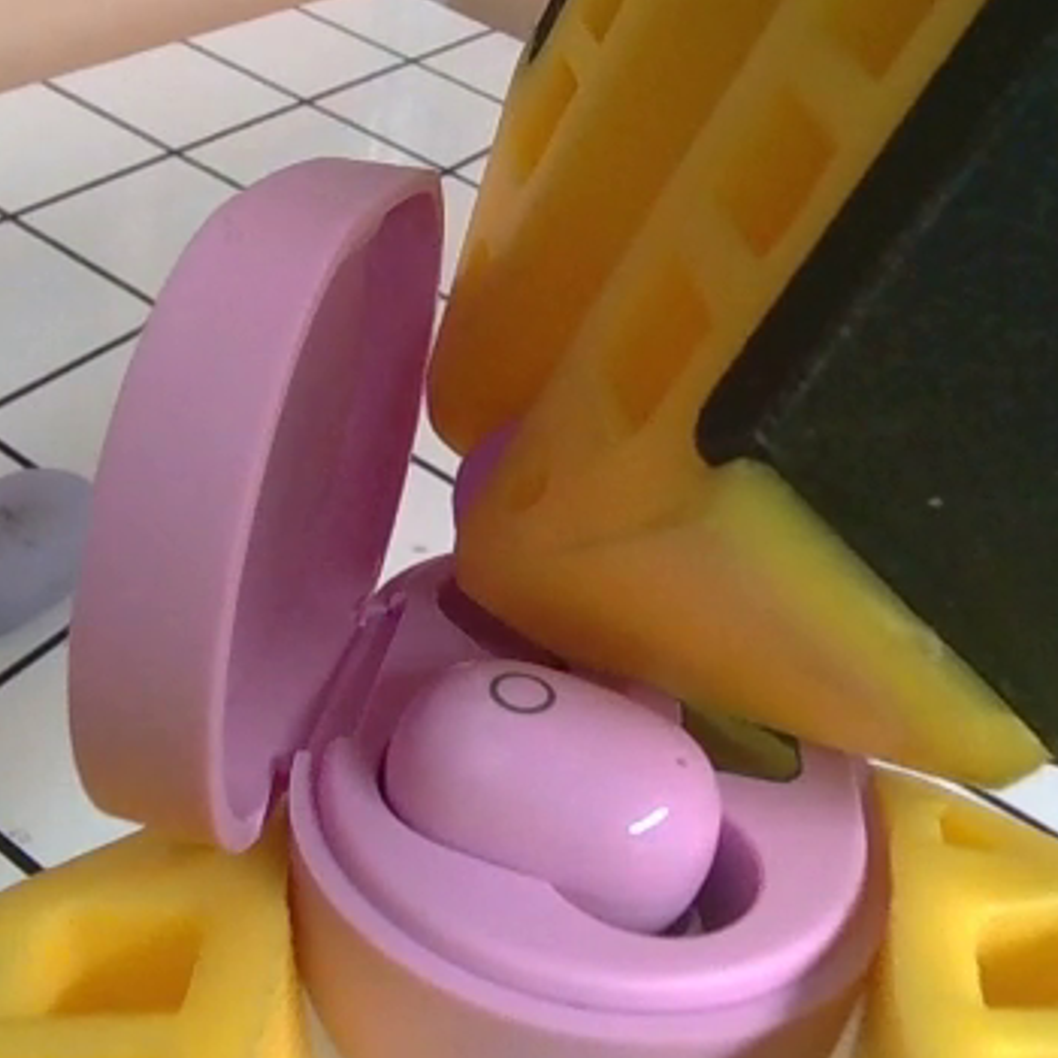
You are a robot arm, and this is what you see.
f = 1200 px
| the small lavender earbud length | 2.0 centimetres. |
| est. distance the pink charging case at (436, 999) to the small lavender earbud at (524, 769) | 1.3 centimetres. |
| the small lavender earbud width (real) | 1.2 centimetres. |
